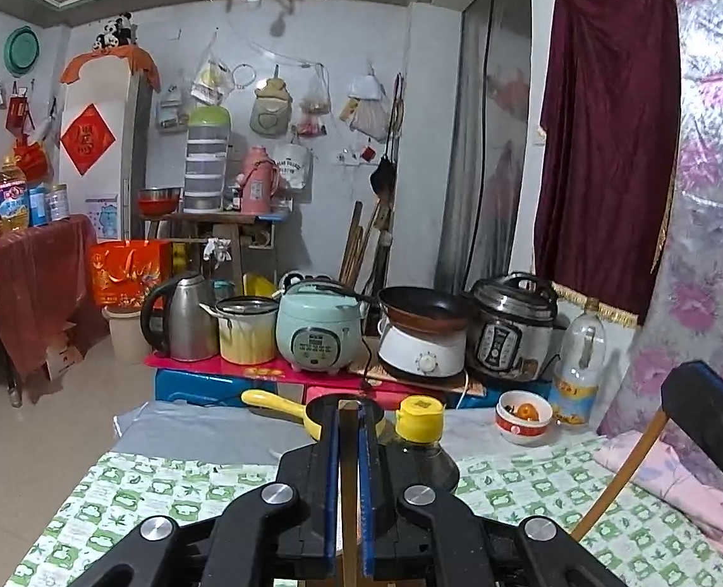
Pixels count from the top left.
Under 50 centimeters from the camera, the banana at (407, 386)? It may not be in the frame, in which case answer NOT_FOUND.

NOT_FOUND

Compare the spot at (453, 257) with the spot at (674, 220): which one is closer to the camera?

The spot at (674, 220).

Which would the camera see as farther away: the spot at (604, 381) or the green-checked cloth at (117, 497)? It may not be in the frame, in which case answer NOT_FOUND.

The spot at (604, 381).

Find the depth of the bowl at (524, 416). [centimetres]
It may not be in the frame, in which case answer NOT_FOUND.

72.6 centimeters.

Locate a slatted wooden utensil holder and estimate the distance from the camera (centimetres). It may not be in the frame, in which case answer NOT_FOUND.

NOT_FOUND

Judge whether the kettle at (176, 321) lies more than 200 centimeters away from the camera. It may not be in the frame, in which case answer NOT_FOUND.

No.

